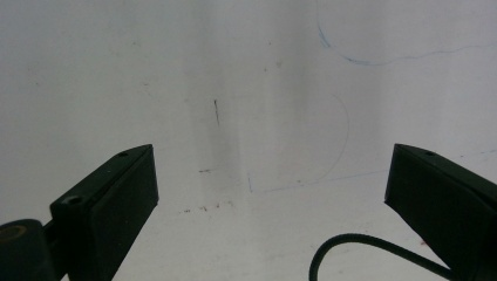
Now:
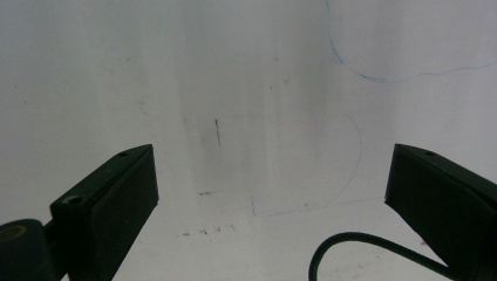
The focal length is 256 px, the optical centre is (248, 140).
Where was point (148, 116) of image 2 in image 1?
[152, 97]
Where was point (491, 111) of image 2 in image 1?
[465, 92]
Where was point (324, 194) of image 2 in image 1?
[315, 171]
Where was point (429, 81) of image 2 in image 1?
[408, 64]
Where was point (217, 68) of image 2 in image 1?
[216, 52]
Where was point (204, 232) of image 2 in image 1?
[204, 208]
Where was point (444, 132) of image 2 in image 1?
[424, 112]
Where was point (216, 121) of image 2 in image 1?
[215, 101]
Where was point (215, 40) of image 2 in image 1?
[213, 26]
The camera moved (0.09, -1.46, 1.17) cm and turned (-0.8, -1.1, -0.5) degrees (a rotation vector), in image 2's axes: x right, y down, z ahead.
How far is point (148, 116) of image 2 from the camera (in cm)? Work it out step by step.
Match in image 1: (152, 97)
Lens distortion: small
Without the rotation = (152, 97) rotated by (0.8, 1.1, 0.5) degrees = (158, 93)
Parallax in y = 93 − 116 = -23 px
Pixels from centre = 93 − 140 = -47 px
Depth = (focal length × move down − pixels from centre × move ahead) ÷ parallax = (256 × (-1.46) − (-47) × 1.17) ÷ (-23) = (-373.76 − (-54.99)) ÷ (-23) = -318.77 ÷ (-23) = 13.9 cm
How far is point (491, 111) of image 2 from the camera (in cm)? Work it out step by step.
Match in image 1: (465, 92)
Lens distortion: small
Without the rotation = (465, 92) rotated by (0.8, 1.1, 0.5) degrees = (475, 89)
Parallax in y = 89 − 111 = -22 px
Pixels from centre = 89 − 140 = -51 px
Depth = (focal length × move down − pixels from centre × move ahead) ÷ parallax = (256 × (-1.46) − (-51) × 1.17) ÷ (-22) = (-373.76 − (-59.67)) ÷ (-22) = -314.09 ÷ (-22) = 14.3 cm
